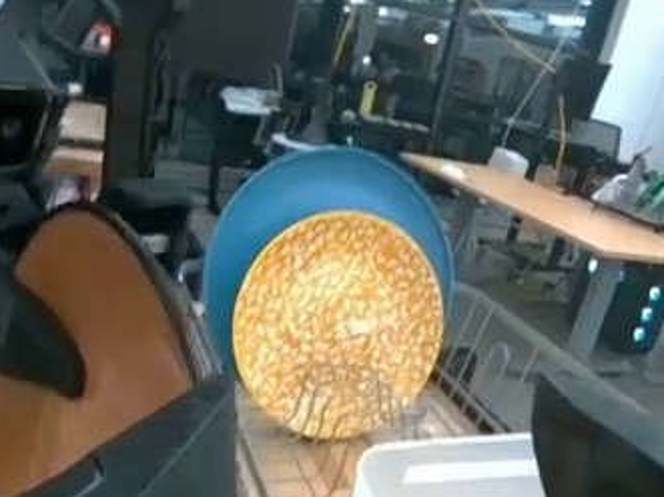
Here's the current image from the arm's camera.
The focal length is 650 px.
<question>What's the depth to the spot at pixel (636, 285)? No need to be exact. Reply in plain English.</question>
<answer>Measured from the camera, the spot at pixel (636, 285) is 10 ft away.</answer>
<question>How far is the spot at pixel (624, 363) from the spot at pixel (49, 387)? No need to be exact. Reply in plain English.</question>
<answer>A straight line from the spot at pixel (624, 363) to the spot at pixel (49, 387) would be 11 ft long.</answer>
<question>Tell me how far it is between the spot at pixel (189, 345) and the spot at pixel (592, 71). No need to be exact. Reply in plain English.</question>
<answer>A string stretched from the spot at pixel (189, 345) to the spot at pixel (592, 71) would measure 15 ft.</answer>
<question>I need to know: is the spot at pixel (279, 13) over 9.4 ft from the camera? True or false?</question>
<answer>True</answer>
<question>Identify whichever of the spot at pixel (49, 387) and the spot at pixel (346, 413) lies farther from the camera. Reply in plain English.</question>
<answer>Depth comparison of the spot at pixel (49, 387) and the spot at pixel (346, 413): the farther is the spot at pixel (346, 413).</answer>
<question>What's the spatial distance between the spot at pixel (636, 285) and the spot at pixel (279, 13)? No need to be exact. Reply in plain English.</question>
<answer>Measured point to point, the spot at pixel (636, 285) and the spot at pixel (279, 13) are 9 ft apart.</answer>
